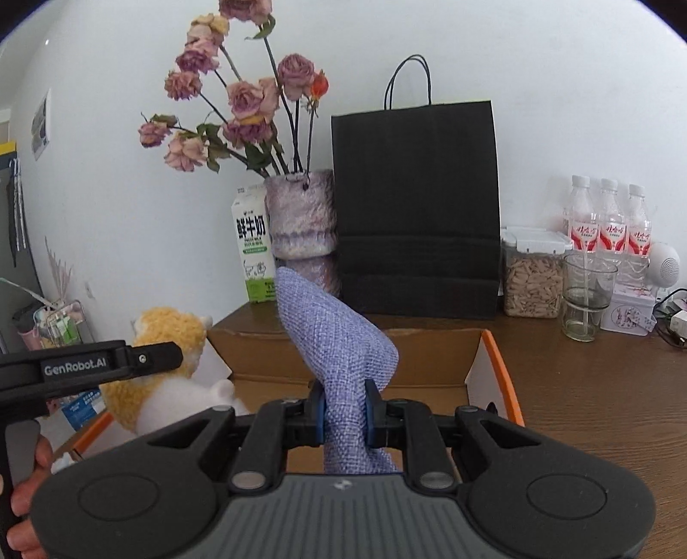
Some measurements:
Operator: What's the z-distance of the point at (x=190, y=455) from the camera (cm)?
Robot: 6.1
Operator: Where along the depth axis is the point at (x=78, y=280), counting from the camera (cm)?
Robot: 121.4
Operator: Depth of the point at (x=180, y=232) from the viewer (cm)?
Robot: 80.2
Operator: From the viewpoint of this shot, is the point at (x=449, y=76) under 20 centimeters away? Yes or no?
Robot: no
